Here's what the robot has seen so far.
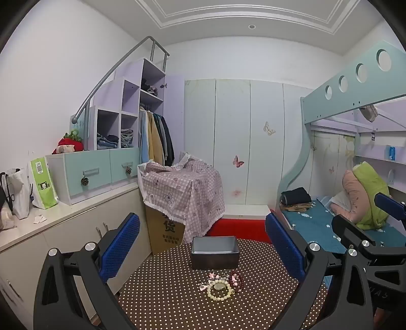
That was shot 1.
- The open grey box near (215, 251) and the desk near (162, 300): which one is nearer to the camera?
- the desk
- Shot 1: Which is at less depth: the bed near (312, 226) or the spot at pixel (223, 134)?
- the bed near (312, 226)
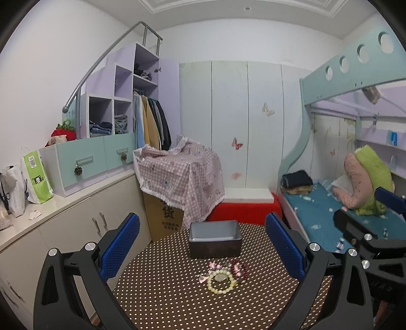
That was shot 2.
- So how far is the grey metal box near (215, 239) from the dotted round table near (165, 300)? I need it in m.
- 0.2 m
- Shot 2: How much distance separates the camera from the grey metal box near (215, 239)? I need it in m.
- 0.4 m
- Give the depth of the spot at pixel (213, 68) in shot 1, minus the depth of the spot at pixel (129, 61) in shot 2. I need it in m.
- 0.6 m
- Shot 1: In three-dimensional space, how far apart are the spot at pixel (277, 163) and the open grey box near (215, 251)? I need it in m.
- 1.5 m
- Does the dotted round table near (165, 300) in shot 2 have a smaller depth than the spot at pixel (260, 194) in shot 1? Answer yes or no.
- yes
